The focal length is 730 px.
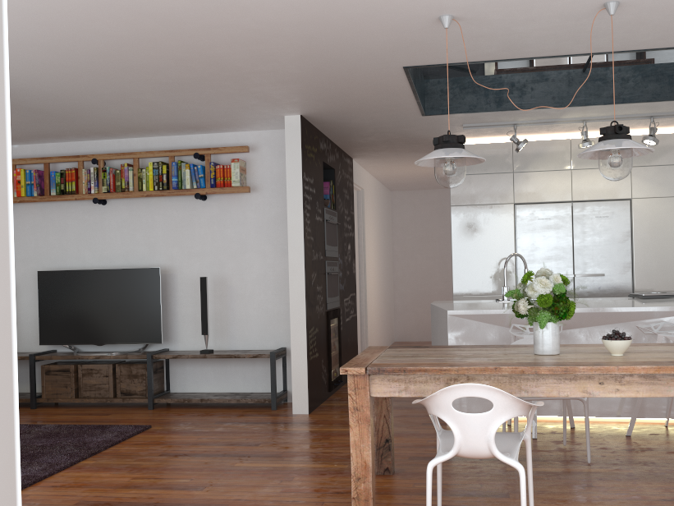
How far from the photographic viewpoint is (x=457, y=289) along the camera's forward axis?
735 cm

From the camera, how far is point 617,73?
5.92 meters

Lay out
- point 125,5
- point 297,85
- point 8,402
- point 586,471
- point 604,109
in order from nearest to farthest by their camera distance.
point 8,402 → point 125,5 → point 586,471 → point 297,85 → point 604,109

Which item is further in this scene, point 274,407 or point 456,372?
point 274,407

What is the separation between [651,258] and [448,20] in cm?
422

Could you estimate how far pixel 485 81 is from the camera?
241 inches

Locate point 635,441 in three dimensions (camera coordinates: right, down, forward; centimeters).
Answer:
(199, 126, 475)

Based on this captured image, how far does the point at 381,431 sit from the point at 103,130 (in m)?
3.99

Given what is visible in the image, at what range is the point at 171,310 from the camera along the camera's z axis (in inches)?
272

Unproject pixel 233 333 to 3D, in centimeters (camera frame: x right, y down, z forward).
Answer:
(-96, 75, 679)

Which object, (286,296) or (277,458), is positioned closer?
(277,458)

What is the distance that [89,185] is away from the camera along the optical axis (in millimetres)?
6915

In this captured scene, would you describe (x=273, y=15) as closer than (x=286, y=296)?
Yes

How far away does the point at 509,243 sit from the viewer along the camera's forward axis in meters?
7.26

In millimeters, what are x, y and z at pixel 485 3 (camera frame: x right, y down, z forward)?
(745, -1247, 3658)

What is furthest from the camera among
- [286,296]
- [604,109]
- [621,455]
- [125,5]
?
[286,296]

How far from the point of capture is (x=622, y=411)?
526cm

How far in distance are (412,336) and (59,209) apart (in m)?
6.51

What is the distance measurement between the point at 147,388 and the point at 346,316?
2.27 m

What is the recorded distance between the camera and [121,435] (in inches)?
213

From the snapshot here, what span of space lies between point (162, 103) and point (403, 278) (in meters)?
7.05

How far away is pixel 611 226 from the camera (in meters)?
7.08

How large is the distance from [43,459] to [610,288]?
5237 mm
